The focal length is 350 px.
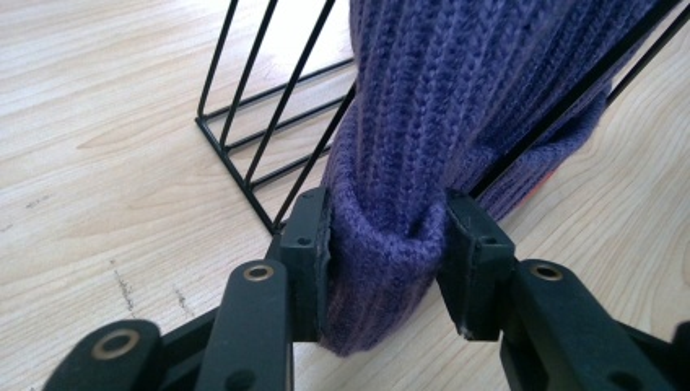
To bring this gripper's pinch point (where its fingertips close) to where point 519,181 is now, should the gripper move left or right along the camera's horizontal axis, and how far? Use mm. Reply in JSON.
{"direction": "right", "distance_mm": 41}

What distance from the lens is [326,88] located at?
26.0 cm

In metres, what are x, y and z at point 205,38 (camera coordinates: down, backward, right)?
(-0.123, -0.274, -0.109)

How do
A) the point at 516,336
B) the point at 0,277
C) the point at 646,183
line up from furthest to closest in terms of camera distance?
the point at 646,183 > the point at 0,277 > the point at 516,336

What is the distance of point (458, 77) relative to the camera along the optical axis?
73 millimetres

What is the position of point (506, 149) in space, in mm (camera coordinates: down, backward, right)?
(-12, -94, 43)

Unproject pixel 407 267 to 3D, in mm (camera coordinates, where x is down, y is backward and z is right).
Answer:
(17, -83, 15)

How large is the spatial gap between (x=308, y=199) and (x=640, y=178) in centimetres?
27.8

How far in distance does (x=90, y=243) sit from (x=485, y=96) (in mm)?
201

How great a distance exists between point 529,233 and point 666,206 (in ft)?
0.373

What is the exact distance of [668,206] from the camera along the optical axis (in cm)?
24.4

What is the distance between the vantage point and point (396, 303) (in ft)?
0.299

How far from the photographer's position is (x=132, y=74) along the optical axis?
0.245 meters

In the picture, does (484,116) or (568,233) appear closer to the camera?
(484,116)

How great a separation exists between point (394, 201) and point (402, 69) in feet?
0.099

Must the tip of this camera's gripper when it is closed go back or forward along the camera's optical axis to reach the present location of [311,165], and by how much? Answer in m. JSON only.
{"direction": "forward", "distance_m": 0.071}

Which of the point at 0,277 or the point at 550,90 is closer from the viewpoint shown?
the point at 550,90

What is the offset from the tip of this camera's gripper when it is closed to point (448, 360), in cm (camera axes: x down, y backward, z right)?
(7.6, -6.5, 4.2)

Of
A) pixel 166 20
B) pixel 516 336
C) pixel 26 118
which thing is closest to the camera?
pixel 516 336

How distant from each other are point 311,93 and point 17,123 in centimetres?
18.3

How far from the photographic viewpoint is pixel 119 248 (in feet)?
0.601

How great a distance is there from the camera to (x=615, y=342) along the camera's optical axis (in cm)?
5.0

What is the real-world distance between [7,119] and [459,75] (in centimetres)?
27.1

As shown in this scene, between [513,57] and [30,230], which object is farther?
[30,230]

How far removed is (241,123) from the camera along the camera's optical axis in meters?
0.234

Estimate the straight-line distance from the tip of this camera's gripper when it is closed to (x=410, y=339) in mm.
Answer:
97

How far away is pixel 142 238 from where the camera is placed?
0.187 meters
